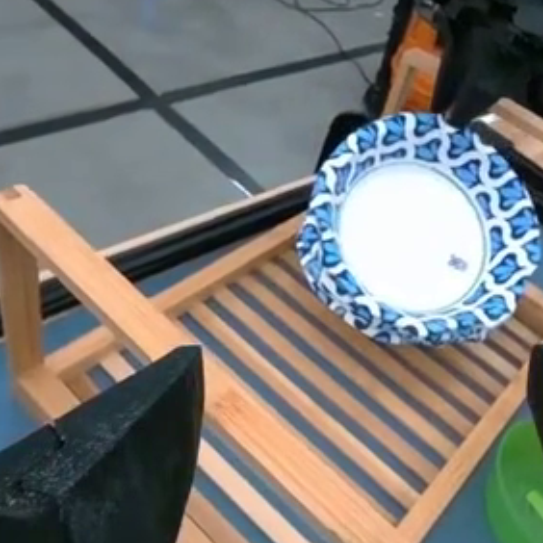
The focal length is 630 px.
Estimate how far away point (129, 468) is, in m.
0.072
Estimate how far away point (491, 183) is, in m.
0.496
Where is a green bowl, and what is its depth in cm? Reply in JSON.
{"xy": [526, 538], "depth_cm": 40.1}
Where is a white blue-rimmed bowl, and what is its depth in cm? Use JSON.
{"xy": [418, 237], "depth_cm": 50.0}
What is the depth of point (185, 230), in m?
0.546
